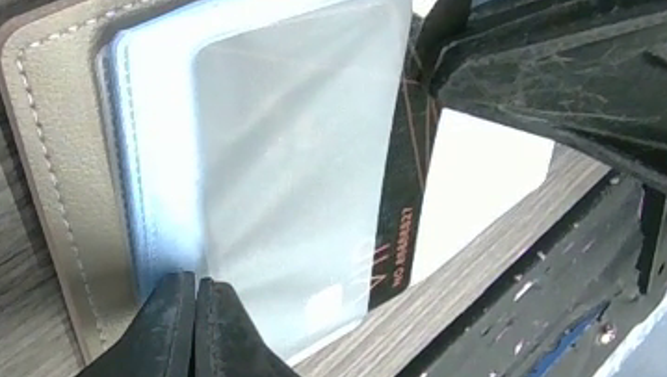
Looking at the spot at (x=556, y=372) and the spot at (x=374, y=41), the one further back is the spot at (x=556, y=372).
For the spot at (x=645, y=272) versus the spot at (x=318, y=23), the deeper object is the spot at (x=645, y=272).
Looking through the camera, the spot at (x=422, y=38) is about 15.6 centimeters away.
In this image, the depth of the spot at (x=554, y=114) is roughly 15.5 centimeters.
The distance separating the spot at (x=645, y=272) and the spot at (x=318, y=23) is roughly 28.5 centimeters.
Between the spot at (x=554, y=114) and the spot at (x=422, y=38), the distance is 2.8 centimeters.
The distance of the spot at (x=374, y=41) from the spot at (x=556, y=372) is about 23.5 centimeters.
